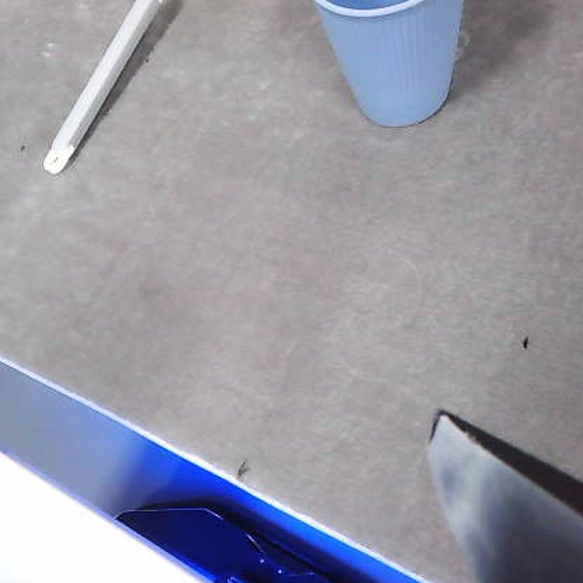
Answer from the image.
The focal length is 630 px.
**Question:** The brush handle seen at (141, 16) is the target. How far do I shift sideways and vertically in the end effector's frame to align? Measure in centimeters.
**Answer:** left 5.5 centimeters, then up 10.1 centimeters

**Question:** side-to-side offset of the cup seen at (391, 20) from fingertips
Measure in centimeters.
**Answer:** right 8.6 centimeters

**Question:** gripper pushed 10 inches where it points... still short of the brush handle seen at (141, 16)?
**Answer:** yep

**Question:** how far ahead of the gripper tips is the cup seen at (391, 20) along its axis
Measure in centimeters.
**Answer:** 22.0 centimeters

